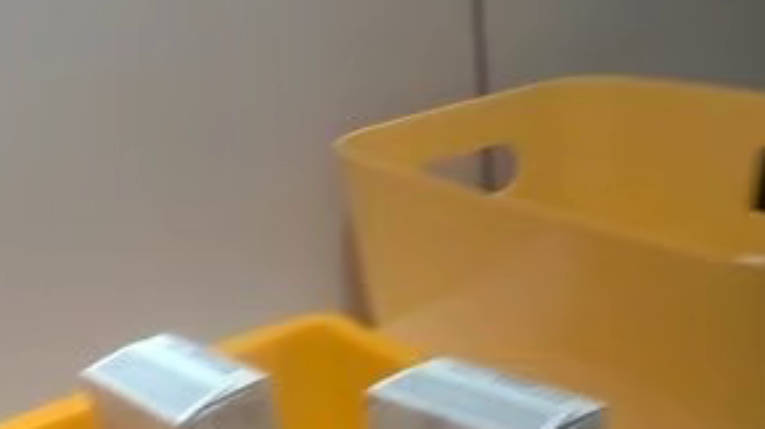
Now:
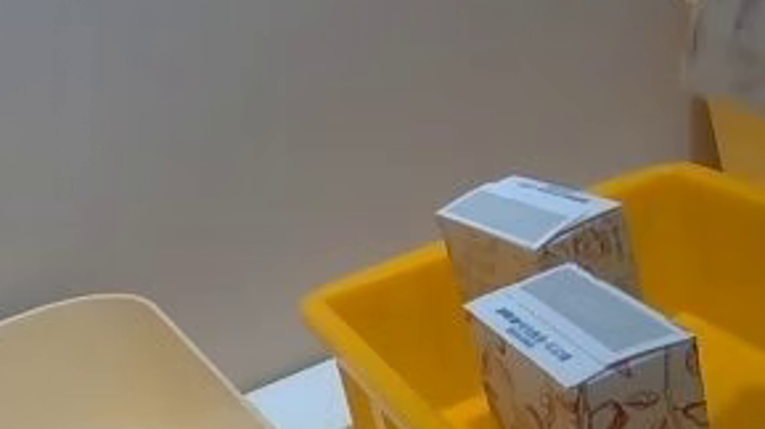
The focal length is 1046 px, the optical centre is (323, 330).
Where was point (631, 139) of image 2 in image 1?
[282, 277]
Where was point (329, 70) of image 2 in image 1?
out of view
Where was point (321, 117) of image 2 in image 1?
out of view
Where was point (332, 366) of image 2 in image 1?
out of view
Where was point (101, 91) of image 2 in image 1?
out of view
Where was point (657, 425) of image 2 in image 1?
out of view
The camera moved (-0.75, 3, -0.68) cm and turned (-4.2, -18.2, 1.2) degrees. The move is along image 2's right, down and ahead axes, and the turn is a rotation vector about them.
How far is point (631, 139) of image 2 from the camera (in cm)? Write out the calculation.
Match in image 1: (282, 277)
Lens distortion: small
With the camera's turn undone = (282, 277) rotated by (4.2, 18.2, -1.2) degrees = (621, 193)
Parallax in y = 193 - 139 = 54 px
Pixels from centre = 193 - 330 = -137 px
Depth = (focal length * move down - pixels from centre * move ahead) / parallax = (1046 * 3 - (-137) * (-0.68)) / 54 = (3138 - 93.16) / 54 = 3044.84 / 54 = 56.4 cm
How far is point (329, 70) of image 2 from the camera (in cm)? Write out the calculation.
Match in image 1: out of view, so can't triangulate
Depth: about 48.1 cm
